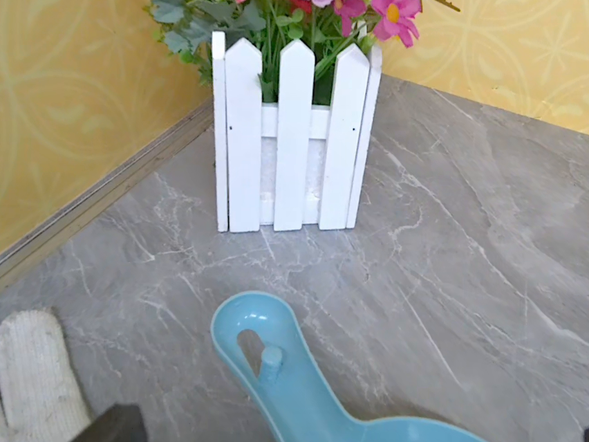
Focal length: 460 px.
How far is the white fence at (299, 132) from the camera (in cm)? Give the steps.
Real span ≈ 8.7 cm
Edge pixels: (215, 132), (369, 132)
Apparent span = 369 - 215 = 154 px
Depth = focal length * real span / apparent span = 460 * 8.7 / 154 = 26.0 cm
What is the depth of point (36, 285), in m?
0.248
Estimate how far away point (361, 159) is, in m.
0.284
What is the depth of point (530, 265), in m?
0.315
